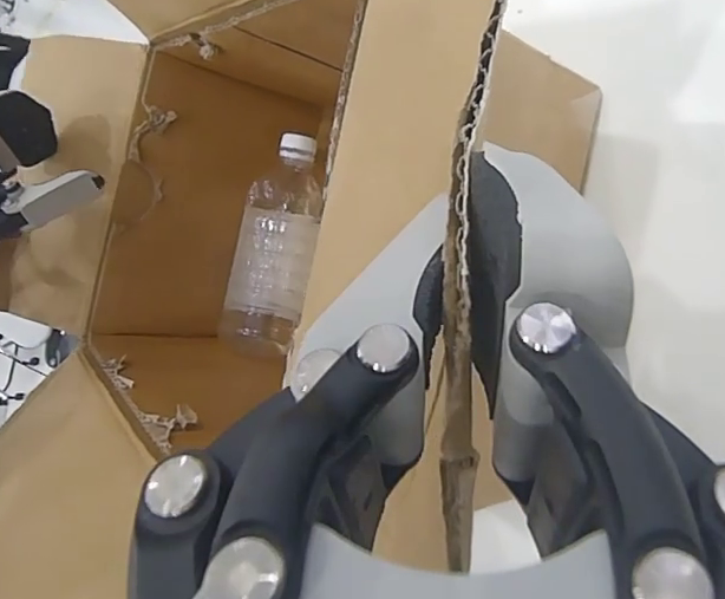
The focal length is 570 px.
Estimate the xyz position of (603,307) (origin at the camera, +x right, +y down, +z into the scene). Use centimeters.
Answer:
(4.0, 0.2, 9.3)

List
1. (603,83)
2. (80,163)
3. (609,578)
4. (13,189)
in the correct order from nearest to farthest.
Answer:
1. (609,578)
2. (603,83)
3. (13,189)
4. (80,163)

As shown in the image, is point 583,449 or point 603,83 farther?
point 603,83

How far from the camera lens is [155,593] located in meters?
0.073

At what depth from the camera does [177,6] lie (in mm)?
367

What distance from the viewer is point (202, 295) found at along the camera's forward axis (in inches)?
20.10

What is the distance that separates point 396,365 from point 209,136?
1.443 ft

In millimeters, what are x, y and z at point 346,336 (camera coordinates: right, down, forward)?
(-3, 6, 97)

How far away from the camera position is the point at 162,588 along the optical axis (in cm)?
7.3

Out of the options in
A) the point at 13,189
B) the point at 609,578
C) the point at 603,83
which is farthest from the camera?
the point at 13,189

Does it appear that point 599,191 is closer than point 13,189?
Yes

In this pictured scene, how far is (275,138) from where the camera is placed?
1.656 ft

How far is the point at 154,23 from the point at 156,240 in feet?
0.542

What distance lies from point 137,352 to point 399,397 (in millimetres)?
410

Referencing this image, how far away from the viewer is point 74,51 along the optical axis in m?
0.486

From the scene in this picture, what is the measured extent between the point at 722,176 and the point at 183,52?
385 mm

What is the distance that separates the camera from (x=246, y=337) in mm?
494

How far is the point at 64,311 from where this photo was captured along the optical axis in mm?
478

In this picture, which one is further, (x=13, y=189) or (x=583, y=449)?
(x=13, y=189)

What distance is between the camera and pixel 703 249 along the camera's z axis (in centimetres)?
23.7

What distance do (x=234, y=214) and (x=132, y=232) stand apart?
0.077 meters

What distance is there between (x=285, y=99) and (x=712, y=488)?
48.4 cm

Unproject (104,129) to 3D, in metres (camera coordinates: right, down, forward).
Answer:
(-0.199, -0.131, 0.462)
